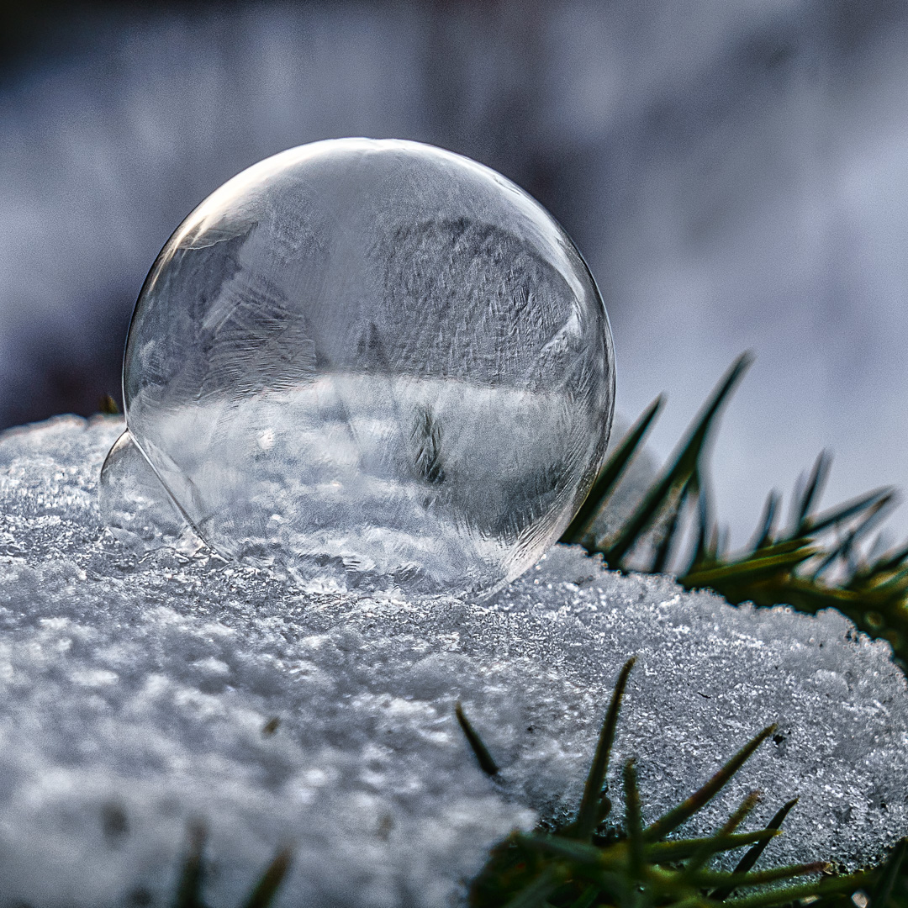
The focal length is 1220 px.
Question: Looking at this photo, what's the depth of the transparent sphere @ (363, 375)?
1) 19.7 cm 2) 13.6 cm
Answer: 2)

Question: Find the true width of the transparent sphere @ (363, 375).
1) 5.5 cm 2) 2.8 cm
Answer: 1)

